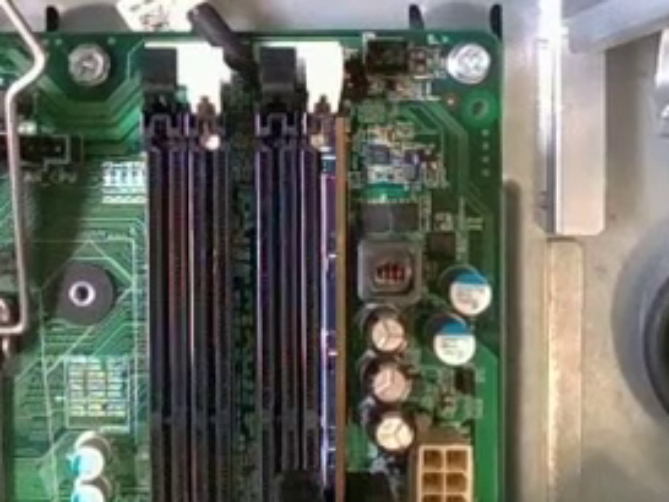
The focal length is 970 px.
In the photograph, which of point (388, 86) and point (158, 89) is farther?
point (388, 86)

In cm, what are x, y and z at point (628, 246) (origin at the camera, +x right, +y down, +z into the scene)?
(6.0, -0.1, 20.4)

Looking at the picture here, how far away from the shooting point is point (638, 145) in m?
0.202

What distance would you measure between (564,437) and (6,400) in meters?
0.113

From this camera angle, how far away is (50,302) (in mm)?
181

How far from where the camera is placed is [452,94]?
185mm

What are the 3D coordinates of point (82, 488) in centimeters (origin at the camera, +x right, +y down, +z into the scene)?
(-4.8, 4.4, 18.1)

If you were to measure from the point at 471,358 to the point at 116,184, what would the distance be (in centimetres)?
7.6

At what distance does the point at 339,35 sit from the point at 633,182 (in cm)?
7.0

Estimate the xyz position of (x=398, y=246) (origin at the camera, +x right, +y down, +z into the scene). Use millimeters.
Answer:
(12, -1, 181)

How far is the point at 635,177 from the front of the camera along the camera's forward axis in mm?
203

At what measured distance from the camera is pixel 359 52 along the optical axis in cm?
18.0

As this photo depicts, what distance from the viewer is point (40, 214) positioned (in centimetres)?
18.0

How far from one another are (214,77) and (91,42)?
2.9 centimetres

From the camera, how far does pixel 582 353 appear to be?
8.05 inches

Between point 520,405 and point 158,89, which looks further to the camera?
point 520,405

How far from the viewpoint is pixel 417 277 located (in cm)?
18.1

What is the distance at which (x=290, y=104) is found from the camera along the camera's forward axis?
172 millimetres

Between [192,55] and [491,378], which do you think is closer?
[192,55]

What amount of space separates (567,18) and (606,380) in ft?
0.245

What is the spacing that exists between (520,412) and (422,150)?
0.058 meters
